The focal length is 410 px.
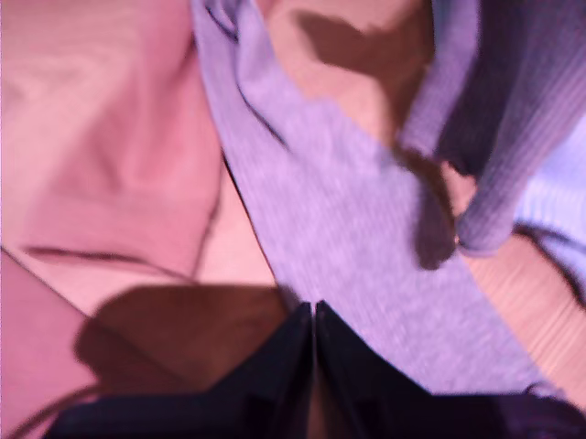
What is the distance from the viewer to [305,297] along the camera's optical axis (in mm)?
169

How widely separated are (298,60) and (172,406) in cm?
21.5

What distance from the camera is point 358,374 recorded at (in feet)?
0.283

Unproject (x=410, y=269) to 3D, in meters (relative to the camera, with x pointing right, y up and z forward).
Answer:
(0.047, -0.019, 0.176)

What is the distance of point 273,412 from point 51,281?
5.16 inches

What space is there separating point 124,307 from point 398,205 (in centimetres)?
12.4

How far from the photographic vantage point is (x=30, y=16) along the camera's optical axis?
23.0 cm

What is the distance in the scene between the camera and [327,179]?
193 millimetres

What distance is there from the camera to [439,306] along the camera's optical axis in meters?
0.173

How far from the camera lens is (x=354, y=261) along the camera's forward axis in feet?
0.578

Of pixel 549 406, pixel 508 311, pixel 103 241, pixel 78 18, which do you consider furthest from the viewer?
pixel 78 18

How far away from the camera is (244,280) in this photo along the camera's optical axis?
17.3 centimetres

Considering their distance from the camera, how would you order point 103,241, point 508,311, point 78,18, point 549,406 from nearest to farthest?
point 549,406 → point 103,241 → point 508,311 → point 78,18

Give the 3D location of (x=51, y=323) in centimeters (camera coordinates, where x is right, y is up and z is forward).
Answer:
(-9.1, -3.6, 15.3)

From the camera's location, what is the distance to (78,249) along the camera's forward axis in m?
0.151

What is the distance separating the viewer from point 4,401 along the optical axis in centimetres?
13.8

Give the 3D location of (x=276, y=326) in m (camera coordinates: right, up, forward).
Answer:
(-0.009, -0.041, 0.166)

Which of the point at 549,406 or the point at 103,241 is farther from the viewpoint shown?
the point at 103,241

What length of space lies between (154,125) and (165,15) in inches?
2.44

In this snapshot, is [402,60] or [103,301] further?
[402,60]

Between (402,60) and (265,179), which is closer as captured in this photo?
(265,179)

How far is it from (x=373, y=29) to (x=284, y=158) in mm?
116

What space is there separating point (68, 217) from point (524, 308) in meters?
0.189
